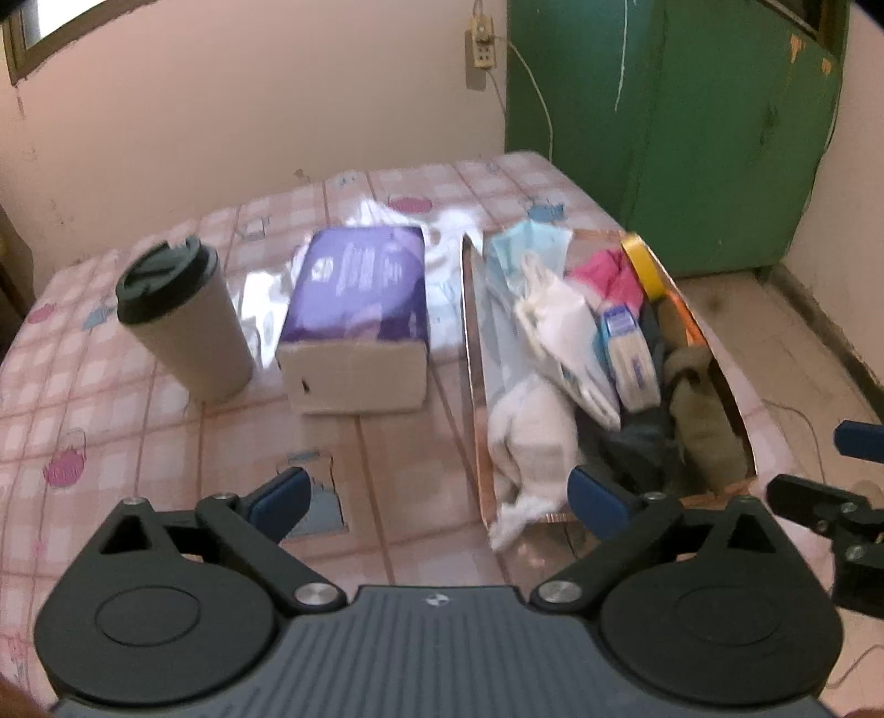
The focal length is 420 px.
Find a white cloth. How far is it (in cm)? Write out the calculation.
Pixel: (531, 435)
Edge pixels: (493, 464), (577, 462)
Apparent span = sqrt((577 - 493)^2 + (464 - 462)^2) = 84 px
Actual span ≈ 5.1 cm
Distance from the camera = focal length * actual span / apparent span = 420 * 5.1 / 84 = 25.5 cm
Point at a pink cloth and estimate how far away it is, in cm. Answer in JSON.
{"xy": [608, 272], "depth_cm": 30.5}
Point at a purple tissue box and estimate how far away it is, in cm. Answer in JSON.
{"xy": [356, 321], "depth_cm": 25.3}
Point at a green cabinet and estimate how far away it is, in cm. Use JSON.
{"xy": [662, 126], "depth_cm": 59.0}
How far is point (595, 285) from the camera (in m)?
0.31
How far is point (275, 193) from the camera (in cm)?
106.6
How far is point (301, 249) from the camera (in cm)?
44.3
